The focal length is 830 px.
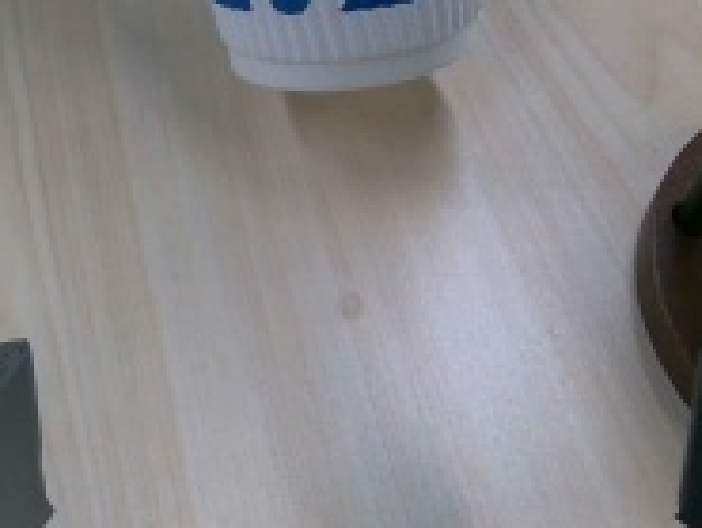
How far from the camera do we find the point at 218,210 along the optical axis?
0.647 feet

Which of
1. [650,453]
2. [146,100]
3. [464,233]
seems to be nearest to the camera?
[650,453]

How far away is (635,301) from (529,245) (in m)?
0.026

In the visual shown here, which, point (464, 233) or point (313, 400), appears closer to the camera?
point (313, 400)

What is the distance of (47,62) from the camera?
0.224 meters

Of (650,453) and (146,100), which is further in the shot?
(146,100)

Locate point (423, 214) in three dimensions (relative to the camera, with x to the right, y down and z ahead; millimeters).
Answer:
(16, -11, 196)

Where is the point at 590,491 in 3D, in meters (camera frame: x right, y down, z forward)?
(0.046, 0.045, 0.162)

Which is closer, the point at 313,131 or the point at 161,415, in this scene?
the point at 161,415

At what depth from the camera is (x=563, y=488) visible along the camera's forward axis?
162mm

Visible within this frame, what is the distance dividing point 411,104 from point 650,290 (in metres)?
0.076

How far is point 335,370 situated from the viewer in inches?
6.89

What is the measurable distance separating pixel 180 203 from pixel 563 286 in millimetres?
91

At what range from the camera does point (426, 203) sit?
0.650 feet

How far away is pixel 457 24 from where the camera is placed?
18.1cm

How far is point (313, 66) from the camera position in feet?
0.586

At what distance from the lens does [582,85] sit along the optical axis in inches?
8.53

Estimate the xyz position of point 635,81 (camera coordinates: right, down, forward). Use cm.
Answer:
(7.1, -4.5, 21.7)

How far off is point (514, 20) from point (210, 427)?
137mm

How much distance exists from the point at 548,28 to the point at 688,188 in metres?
0.066

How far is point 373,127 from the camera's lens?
21.0cm

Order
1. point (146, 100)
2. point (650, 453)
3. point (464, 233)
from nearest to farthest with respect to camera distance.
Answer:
point (650, 453)
point (464, 233)
point (146, 100)

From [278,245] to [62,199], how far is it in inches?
2.19
